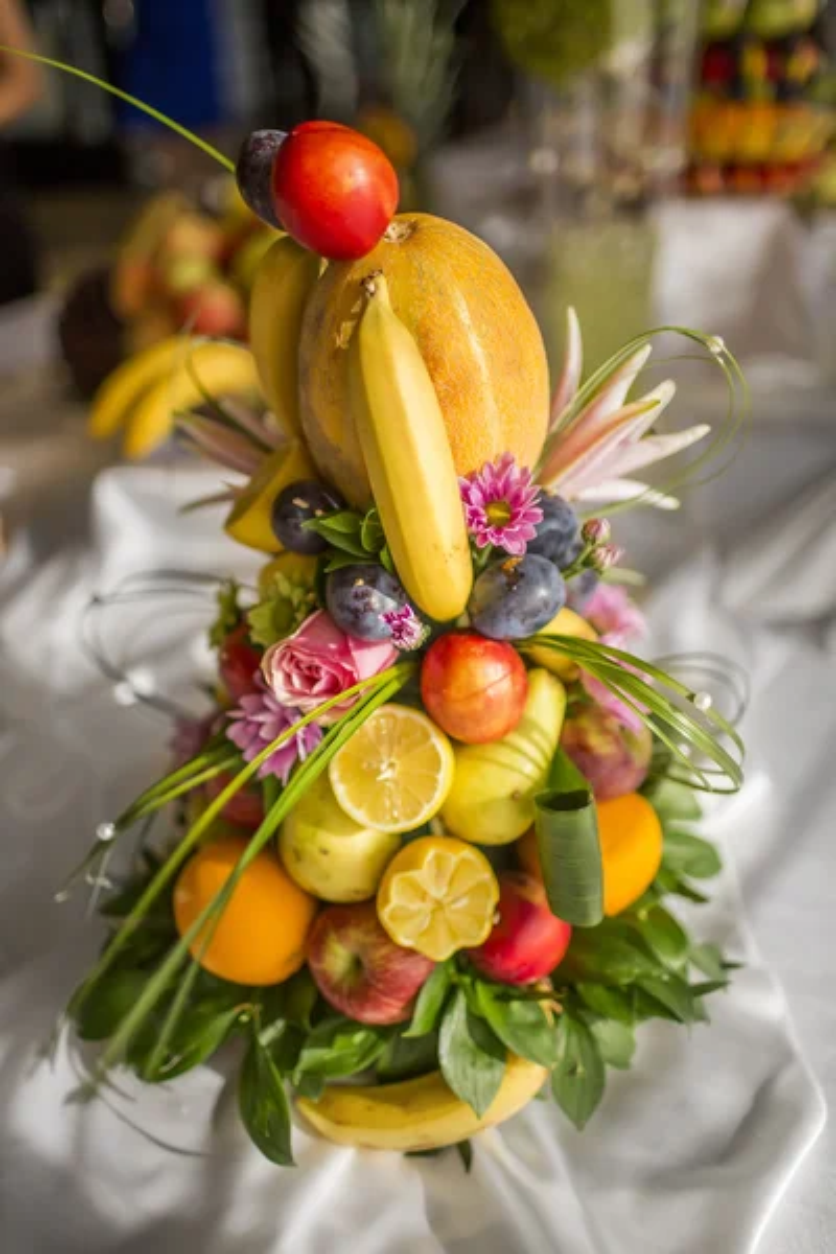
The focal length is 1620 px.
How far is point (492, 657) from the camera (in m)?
0.870
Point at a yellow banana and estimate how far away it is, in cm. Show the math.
Pixel: (408, 458)
Edges: (370, 279), (446, 617)
Size in the image = sqrt((446 - 370)^2 + (617 - 279)^2) = 346 px
Physical size ≈ 17.0 cm
Depth = focal length * physical size / size in the image = 1620 * 17.0 / 346 = 79.6 cm
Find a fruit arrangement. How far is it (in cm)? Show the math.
Pixel: (416, 709)
Edges: (366, 141), (400, 1144)
Size in the image = sqrt((400 - 366)^2 + (1144 - 141)^2) = 1004 px
Physical size ≈ 55.9 cm
Depth = focal length * physical size / size in the image = 1620 * 55.9 / 1004 = 90.2 cm
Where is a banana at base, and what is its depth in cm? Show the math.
Pixel: (416, 1110)
Edges: (310, 1123), (538, 1092)
Size in the image = sqrt((538 - 310)^2 + (1123 - 1092)^2) = 230 px
Physical size ≈ 13.3 cm
Depth = focal length * physical size / size in the image = 1620 * 13.3 / 230 = 93.7 cm
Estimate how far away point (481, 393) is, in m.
0.853
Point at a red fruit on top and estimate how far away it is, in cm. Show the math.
Pixel: (333, 189)
Edges: (304, 122), (364, 256)
Size in the image = sqrt((364 - 304)^2 + (256 - 122)^2) = 147 px
Physical size ≈ 7.3 cm
Depth = focal length * physical size / size in the image = 1620 * 7.3 / 147 = 80.4 cm
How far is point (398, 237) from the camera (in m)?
0.845
